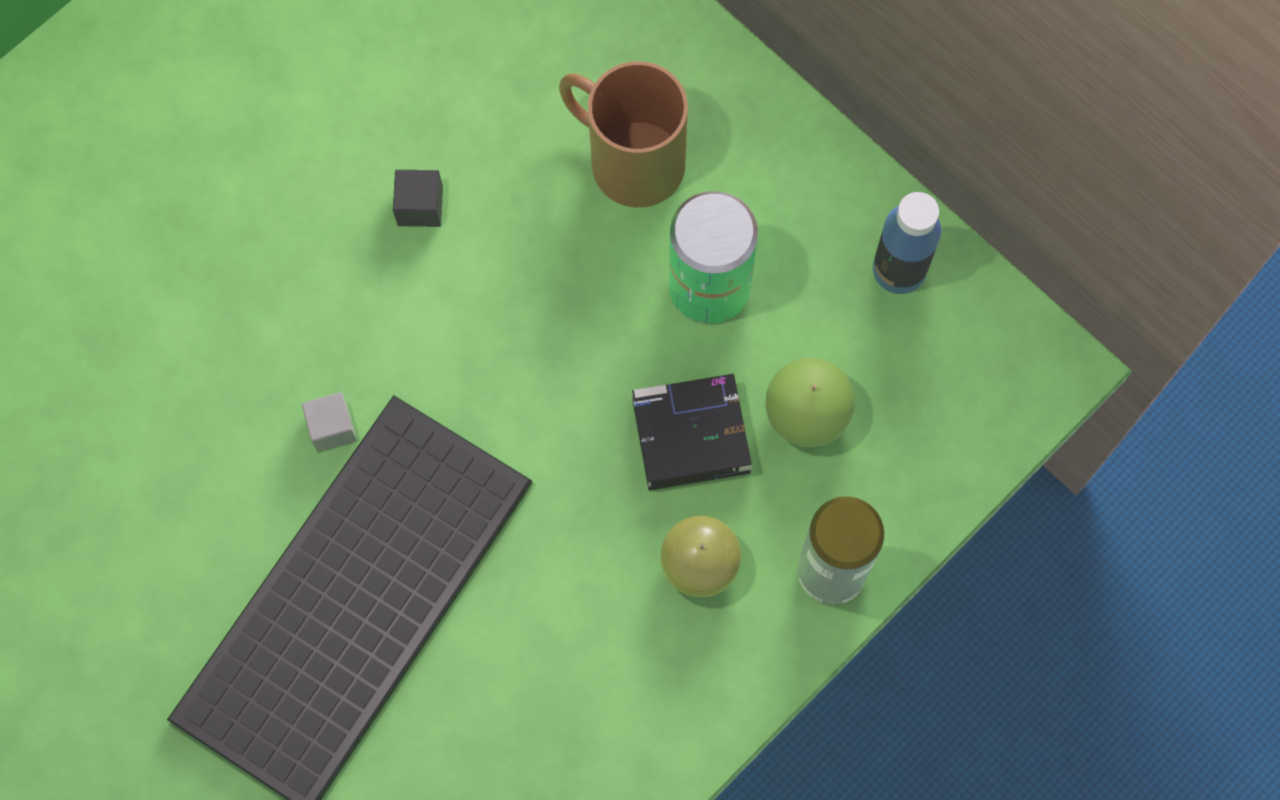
[request] Give the depth of point (1187, 483) relative to the camera. Answer in meters. Roughly is fine. Answer in JSON.
[reply] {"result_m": 2.5}
[request] Tell me how far it is between the can at (840, 549) and the block at (418, 198). Answer in meters. Roughly is fine. Answer in JSON.
[reply] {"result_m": 0.5}
[request] Estimate depth: the can at (840, 549). Answer in meters. Roughly is fine. Answer in JSON.
[reply] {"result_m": 1.4}
[request] Please identify which of the box at (691, 432) and point (800, 29) is nearest the camera. Answer in JSON.
[reply] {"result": "box at (691, 432)"}
[request] What's the depth to point (848, 533) in meters? Roughly is fine. Answer in JSON.
[reply] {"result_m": 1.4}
[request] Guess how far point (1065, 667) is from the lens. Answer in meters. Roughly is fine. Answer in JSON.
[reply] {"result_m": 2.4}
[request] Find the depth of the keyboard at (350, 603). Answer in meters. Roughly is fine. Answer in JSON.
[reply] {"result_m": 1.5}
